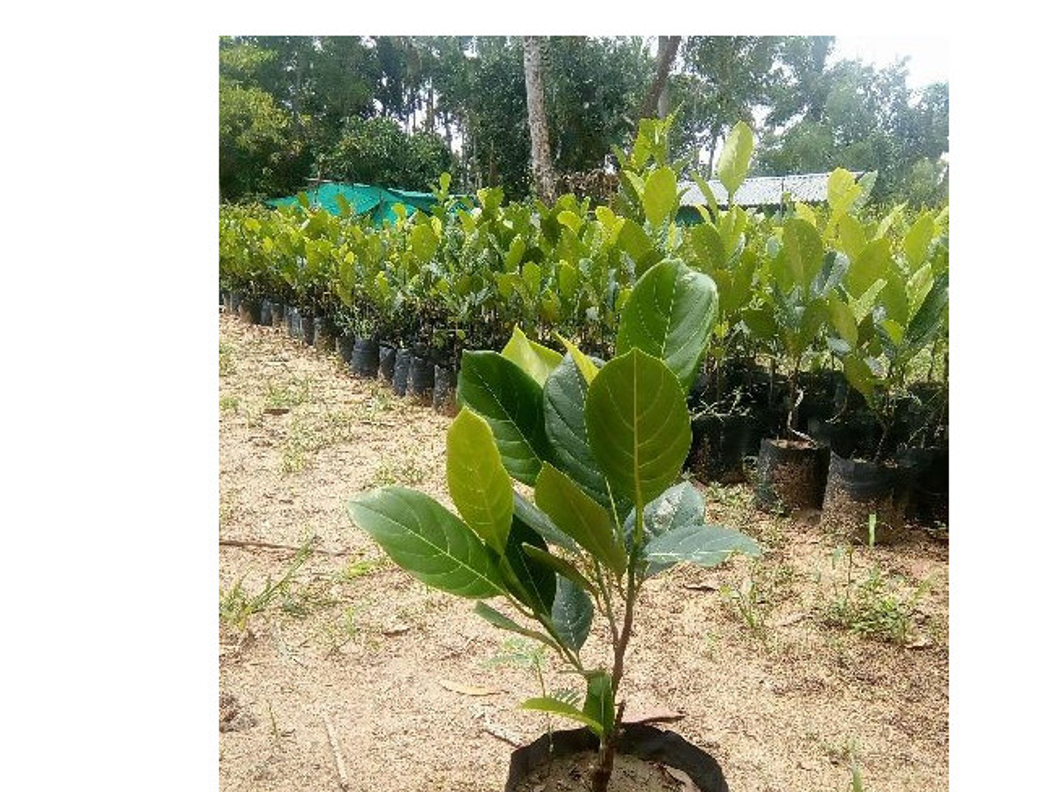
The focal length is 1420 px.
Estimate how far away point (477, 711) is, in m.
1.48
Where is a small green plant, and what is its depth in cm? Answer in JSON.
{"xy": [573, 487], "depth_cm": 93.7}
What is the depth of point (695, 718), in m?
1.49
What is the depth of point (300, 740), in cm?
140.2
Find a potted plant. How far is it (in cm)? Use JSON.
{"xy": [557, 598], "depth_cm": 105.6}
